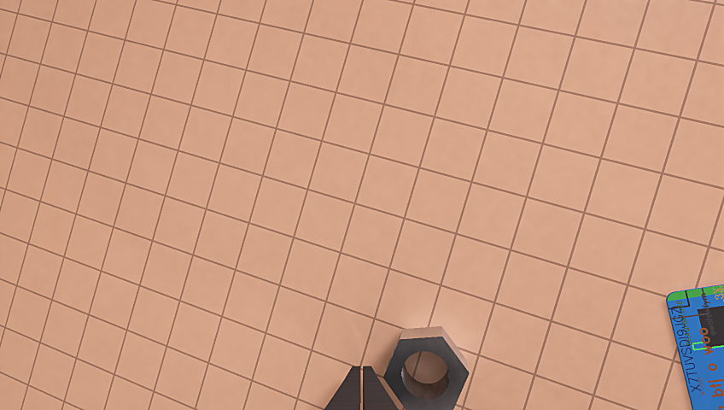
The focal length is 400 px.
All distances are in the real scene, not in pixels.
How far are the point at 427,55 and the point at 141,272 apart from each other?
150 mm

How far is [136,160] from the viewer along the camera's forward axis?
0.177m

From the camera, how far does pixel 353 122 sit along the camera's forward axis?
16.0 centimetres

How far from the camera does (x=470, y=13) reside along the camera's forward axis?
0.153 meters

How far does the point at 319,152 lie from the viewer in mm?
162

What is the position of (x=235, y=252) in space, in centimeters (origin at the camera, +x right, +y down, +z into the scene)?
(-5.3, 2.0, 16.7)

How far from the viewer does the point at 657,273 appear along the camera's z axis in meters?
0.139

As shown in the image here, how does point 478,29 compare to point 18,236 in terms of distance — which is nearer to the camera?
point 478,29

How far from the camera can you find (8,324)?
0.186 meters

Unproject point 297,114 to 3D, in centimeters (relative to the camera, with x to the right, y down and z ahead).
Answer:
(-2.6, -3.7, 16.4)

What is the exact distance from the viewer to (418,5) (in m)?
0.157

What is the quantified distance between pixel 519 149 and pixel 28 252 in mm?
219

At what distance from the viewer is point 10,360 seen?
0.185 meters

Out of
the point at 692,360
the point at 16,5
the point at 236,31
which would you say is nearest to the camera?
the point at 692,360

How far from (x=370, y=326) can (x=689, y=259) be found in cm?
11.4

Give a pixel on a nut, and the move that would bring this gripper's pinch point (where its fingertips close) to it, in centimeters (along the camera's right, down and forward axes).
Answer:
(421, 391), offset (2.1, 0.3, -0.7)

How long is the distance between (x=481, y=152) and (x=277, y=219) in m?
0.085

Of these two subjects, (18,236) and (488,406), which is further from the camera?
(18,236)
